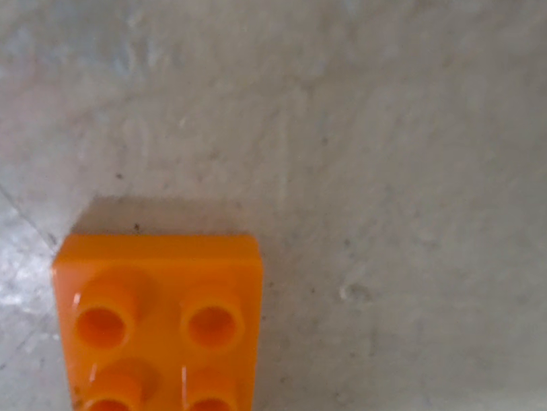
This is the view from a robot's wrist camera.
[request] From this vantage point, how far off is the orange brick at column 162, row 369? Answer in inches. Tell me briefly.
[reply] About 2.8 inches.
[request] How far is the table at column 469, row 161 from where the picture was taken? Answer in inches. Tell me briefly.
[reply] Estimated at 3.1 inches.
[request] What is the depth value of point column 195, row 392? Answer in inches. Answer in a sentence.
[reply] It's 2.7 inches away.
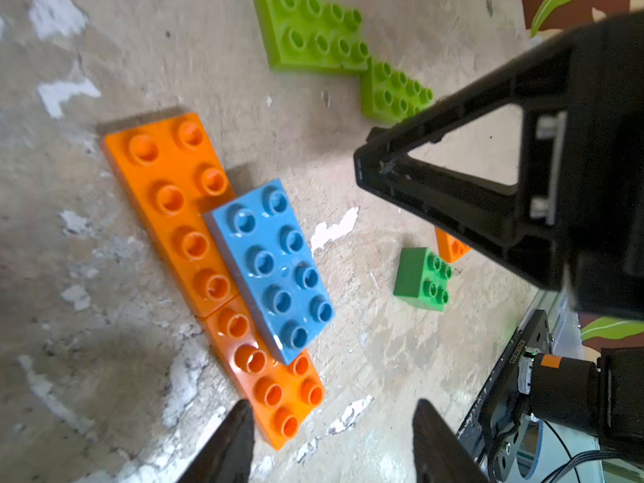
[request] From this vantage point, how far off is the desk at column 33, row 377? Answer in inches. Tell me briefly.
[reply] About 3.7 inches.
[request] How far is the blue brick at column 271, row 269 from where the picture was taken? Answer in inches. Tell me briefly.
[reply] Estimated at 4.8 inches.
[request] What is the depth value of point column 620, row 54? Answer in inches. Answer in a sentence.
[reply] It's 2.6 inches away.
